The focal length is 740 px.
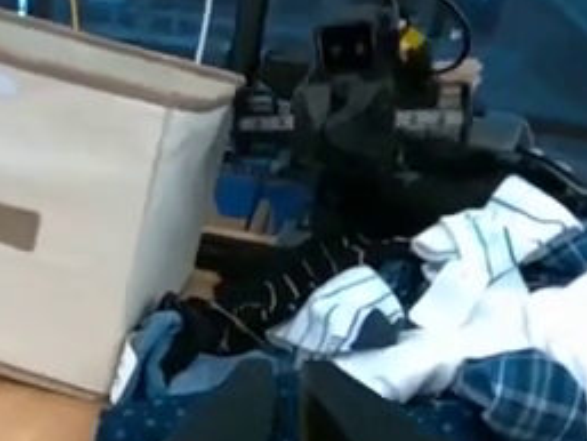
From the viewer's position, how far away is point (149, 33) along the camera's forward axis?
3.350m

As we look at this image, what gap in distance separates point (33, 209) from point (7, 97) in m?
0.069

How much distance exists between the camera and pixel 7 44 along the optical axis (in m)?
0.715

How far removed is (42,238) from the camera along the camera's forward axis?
44.7 cm

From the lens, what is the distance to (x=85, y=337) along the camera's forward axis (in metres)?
0.463

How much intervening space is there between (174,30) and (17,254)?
10.002 feet

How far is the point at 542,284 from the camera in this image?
1.616 ft

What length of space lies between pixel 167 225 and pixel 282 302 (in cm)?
11.7

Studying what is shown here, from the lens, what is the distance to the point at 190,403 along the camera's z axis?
0.445 m

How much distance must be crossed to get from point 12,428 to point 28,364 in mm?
53

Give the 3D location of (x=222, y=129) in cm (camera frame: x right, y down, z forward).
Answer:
(-5.5, -6.9, 56.6)

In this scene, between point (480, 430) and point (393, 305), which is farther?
point (393, 305)

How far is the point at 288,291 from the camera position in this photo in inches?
22.19

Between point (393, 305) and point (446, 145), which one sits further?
point (446, 145)

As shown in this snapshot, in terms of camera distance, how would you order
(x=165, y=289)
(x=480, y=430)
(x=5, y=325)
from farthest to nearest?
(x=165, y=289)
(x=5, y=325)
(x=480, y=430)

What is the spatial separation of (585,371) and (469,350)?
0.203ft

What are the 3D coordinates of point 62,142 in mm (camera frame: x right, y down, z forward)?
(-138, -46, 430)

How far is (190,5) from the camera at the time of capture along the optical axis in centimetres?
332.8

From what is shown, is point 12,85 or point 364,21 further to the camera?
point 364,21

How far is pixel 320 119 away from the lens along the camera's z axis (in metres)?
0.566

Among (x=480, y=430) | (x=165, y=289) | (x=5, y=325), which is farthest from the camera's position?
(x=165, y=289)

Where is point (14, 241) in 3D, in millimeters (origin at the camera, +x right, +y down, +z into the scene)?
(-176, 13, 449)
